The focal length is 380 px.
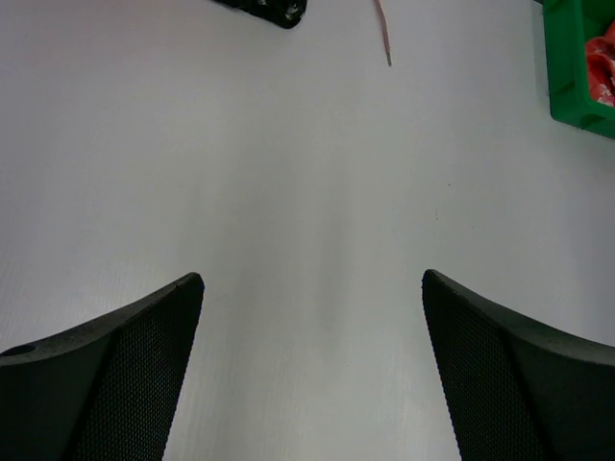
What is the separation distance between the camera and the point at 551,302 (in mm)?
486

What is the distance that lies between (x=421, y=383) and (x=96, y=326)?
380 millimetres

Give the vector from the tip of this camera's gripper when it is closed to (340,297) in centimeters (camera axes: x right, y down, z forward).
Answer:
(3.0, 4.9, 24.2)

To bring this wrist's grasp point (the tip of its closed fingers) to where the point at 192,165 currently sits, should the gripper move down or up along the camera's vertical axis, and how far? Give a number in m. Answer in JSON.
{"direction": "up", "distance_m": 0.084}

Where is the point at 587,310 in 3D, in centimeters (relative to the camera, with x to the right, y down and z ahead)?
(37.3, 10.7, 50.4)

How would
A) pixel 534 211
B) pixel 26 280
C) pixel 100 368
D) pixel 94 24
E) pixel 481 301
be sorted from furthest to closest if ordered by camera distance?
pixel 534 211
pixel 94 24
pixel 26 280
pixel 481 301
pixel 100 368

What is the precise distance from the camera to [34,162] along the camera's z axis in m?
0.321

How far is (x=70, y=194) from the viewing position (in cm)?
32.6

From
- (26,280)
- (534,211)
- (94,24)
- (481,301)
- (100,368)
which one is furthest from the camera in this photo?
(534,211)

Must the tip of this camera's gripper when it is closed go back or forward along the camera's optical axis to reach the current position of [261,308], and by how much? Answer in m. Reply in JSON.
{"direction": "forward", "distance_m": 0.213}

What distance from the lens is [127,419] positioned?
0.295 feet

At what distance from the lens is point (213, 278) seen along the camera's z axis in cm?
35.3

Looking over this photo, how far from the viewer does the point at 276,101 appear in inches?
16.17

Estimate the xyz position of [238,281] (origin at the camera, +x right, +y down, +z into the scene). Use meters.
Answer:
(-0.071, 0.048, 0.360)

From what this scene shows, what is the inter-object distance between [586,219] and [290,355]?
47.6 cm

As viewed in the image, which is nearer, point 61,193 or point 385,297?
point 61,193

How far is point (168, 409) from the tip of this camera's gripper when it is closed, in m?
0.066

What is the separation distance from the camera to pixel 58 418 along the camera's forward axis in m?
0.066

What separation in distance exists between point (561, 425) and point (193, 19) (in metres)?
0.455

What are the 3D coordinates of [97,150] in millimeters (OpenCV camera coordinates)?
(-197, -75, 340)

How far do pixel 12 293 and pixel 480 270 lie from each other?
0.474m

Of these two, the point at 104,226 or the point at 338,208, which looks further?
the point at 338,208

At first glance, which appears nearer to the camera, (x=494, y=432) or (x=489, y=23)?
(x=494, y=432)

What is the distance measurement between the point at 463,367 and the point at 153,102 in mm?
366

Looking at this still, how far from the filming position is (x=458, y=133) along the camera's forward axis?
19.30 inches

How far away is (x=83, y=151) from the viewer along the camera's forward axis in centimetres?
33.6

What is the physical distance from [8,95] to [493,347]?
41.5 centimetres
